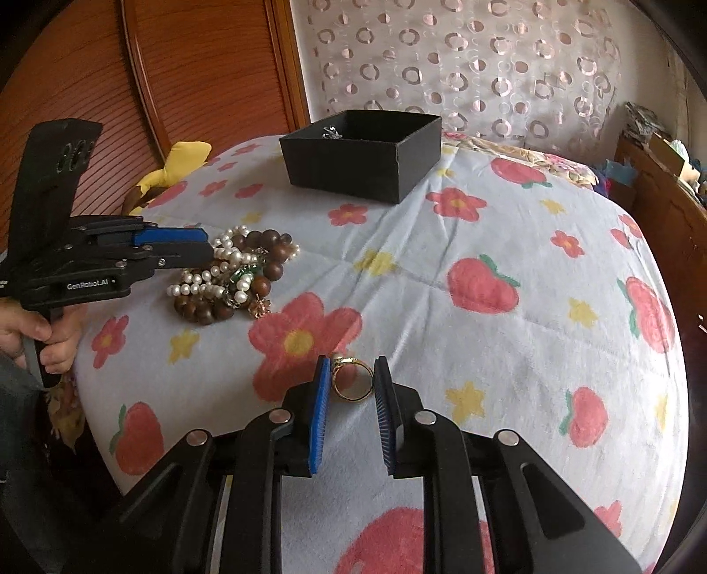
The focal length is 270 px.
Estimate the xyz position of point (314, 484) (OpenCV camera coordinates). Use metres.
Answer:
(-0.016, 0.081, 0.097)

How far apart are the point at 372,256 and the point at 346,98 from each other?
2208 mm

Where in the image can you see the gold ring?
(351,375)

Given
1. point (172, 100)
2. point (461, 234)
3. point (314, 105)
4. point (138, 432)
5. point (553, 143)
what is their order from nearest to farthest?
point (138, 432)
point (461, 234)
point (172, 100)
point (553, 143)
point (314, 105)

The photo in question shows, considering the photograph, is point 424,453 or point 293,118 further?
point 293,118

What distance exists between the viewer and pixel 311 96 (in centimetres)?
180.9

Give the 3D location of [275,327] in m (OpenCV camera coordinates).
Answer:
(-0.045, 0.017, 0.153)

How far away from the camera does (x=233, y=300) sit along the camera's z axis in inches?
6.03

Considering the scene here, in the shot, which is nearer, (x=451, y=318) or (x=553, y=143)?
(x=451, y=318)

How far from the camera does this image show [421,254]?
18.0 centimetres

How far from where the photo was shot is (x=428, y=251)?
0.181 m

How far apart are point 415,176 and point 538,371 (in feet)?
0.627

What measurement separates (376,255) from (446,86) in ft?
6.503

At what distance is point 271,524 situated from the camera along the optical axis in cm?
4.0

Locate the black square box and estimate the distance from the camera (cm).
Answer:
(360, 155), 19.9 cm

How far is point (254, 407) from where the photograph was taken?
123 mm

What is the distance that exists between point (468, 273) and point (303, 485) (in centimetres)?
15.3

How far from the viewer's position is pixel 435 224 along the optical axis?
7.90 inches

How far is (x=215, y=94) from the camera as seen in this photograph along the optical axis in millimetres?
708
